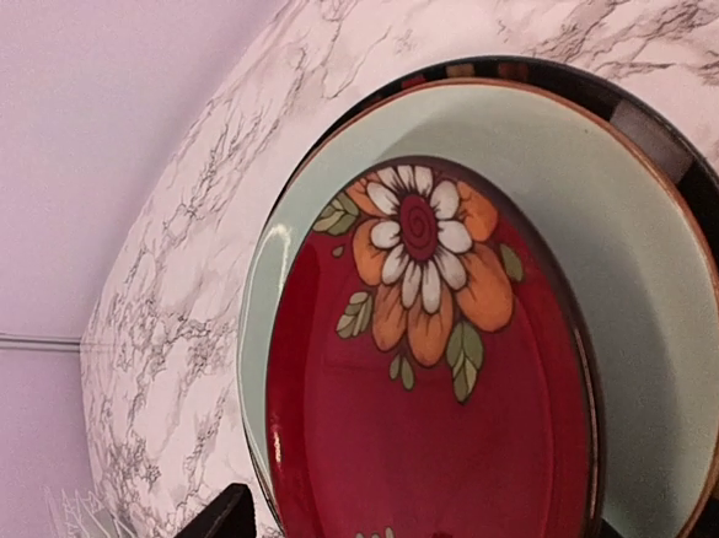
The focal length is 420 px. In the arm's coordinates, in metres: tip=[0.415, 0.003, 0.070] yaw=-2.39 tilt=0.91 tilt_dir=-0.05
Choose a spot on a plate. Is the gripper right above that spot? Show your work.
Plate: pixel (433, 418)
Where the gripper would land: (442, 483)
Error right in the picture ~ -0.003 m
Error up in the picture ~ 0.018 m
Picture right, in the arm's axes = (cos(yaw), sin(yaw)) = (cos(-2.39), sin(-2.39)) = (-0.731, -0.683)
Picture up, in the arm's axes = (-sin(yaw), cos(yaw)) = (0.683, -0.731)
Move = error right * picture right + error up * picture up = -0.003 * (-0.731, -0.683) + 0.018 * (0.683, -0.731) = (0.014, -0.011) m
New position = tip + move = (0.415, 0.003) + (0.014, -0.011) = (0.429, -0.008) m
Distance to move = sqrt(0.014**2 + (-0.011)**2) = 0.018 m
Lined up (within 0.02 m)? 0.018 < 0.02, so yes
